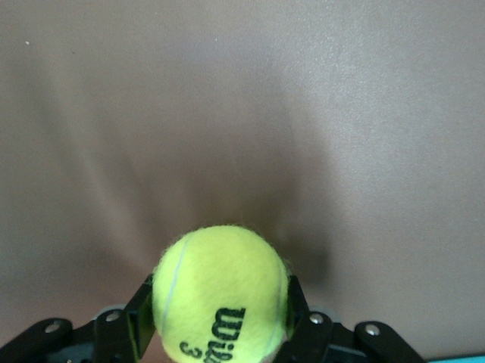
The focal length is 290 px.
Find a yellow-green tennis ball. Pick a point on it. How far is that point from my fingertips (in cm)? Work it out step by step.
Where the fingertips would meet: pixel (225, 289), depth ≈ 16.4 cm
Yellow-green tennis ball: pixel (221, 279), depth ≈ 12.2 cm
Forward = object depth - fingertip depth = 12.2 - 16.4 = -4.2 cm
Right of the fingertips ≈ 0.1 cm
Down from the fingertips ≈ -1.9 cm
Total distance = √(forward² + right² + down²) = √((-4.2)² + 0.1² + (-1.9)²) = 4.6 cm
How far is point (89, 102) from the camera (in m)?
0.163
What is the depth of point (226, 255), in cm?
12.8
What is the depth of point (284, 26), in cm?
14.2
